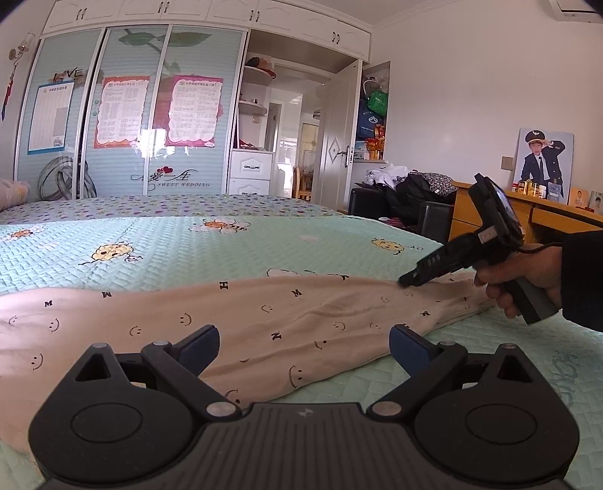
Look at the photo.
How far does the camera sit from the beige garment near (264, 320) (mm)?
About 265 millimeters
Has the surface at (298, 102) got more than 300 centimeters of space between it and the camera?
Yep
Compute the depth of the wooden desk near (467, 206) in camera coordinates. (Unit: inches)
About 46.2 inches
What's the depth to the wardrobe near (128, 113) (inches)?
About 70.0 inches
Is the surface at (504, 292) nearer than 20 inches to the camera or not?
Yep
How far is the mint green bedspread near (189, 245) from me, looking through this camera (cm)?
About 50.3 centimeters
